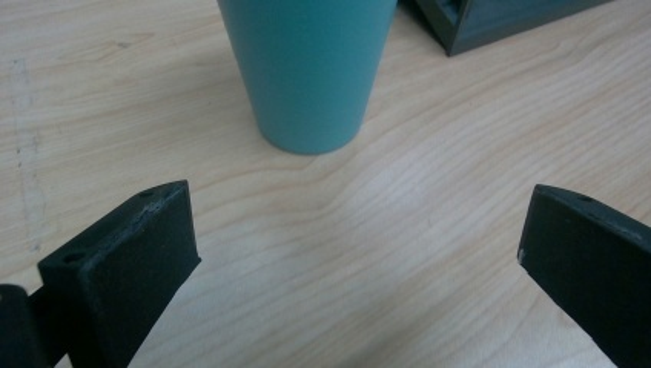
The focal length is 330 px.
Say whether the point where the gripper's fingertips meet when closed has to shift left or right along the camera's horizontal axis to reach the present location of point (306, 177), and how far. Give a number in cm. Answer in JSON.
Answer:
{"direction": "left", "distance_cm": 1.9}

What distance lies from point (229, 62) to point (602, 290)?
220 millimetres

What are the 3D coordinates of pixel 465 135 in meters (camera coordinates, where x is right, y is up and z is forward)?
(0.079, 0.027, 0.187)

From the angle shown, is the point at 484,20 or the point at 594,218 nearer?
the point at 594,218

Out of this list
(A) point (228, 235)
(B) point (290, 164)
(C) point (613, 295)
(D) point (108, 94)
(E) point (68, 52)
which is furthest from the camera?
(E) point (68, 52)

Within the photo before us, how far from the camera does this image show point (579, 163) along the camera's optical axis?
17.8cm

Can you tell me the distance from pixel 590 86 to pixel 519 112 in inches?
2.43

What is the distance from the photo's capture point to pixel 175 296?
0.132 meters

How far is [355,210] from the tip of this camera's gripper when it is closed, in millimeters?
45

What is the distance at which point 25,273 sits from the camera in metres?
0.134

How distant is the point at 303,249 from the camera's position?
146mm

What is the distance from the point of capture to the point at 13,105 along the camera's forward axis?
0.627 ft

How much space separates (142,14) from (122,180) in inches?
6.30

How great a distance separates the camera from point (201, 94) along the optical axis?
7.90 inches

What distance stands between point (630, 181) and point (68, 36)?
1.182ft

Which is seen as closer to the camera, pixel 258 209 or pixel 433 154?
pixel 258 209

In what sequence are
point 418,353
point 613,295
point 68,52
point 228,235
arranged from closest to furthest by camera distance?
1. point 613,295
2. point 418,353
3. point 228,235
4. point 68,52

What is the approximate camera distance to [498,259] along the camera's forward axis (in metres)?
0.146

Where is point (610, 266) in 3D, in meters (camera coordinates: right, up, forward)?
(0.054, -0.016, 0.063)

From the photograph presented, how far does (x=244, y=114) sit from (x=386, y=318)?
13.2cm

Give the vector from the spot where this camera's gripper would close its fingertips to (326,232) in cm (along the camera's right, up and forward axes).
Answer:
(-0.9, -1.4, 3.8)

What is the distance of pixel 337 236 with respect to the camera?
150 mm

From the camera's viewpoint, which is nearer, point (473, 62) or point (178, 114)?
point (178, 114)

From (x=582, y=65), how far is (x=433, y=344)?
0.224 m

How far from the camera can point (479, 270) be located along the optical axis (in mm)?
143

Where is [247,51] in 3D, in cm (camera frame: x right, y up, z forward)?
(-3.0, 5.2, 12.9)

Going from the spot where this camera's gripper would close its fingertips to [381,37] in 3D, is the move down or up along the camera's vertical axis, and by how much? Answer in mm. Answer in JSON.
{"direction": "up", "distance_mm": 66}
